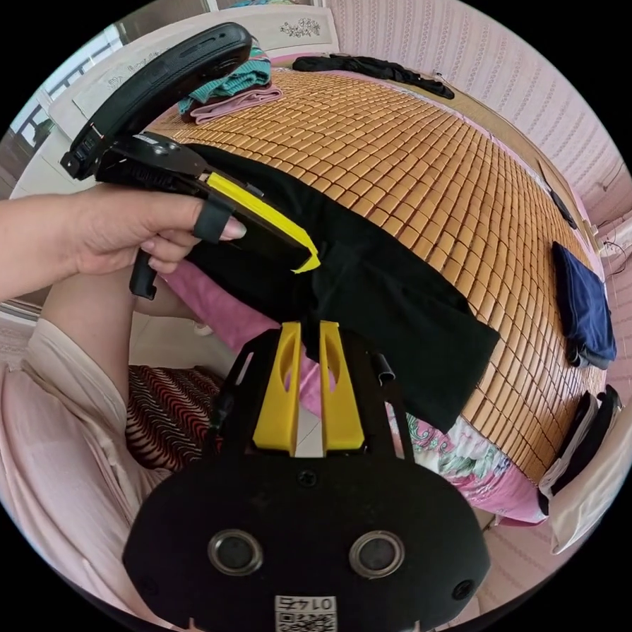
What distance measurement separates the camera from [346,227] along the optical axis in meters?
0.241

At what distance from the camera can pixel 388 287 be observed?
0.724ft

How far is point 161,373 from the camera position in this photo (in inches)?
15.26

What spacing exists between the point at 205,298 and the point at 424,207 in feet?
1.142

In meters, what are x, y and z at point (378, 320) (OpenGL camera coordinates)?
(0.069, -0.005, -0.214)

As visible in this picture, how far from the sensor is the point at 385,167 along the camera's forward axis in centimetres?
27.8

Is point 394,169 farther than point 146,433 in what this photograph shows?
Yes

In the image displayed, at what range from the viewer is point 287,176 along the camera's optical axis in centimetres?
25.0

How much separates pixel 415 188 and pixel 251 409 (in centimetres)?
37.2

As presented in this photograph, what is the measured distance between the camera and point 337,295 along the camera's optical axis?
22.1 cm

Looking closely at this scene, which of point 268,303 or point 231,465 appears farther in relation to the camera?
point 268,303

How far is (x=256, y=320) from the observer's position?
0.746 feet

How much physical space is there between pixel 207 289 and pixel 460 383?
0.344m

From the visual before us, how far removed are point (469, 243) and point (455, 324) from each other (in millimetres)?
140

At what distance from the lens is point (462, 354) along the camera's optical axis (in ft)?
0.656

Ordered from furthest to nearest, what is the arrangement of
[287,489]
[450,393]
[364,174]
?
[364,174] → [450,393] → [287,489]

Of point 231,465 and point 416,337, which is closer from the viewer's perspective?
point 231,465

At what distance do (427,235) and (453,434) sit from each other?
10.57 inches

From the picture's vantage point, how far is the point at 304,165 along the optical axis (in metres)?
0.271

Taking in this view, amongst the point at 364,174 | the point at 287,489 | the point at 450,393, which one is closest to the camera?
the point at 287,489

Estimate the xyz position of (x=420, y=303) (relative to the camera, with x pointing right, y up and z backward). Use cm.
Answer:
(12.3, 1.5, -21.6)

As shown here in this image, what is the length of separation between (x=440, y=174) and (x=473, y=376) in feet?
1.200

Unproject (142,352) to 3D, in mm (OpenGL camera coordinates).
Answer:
(-889, -180, -770)
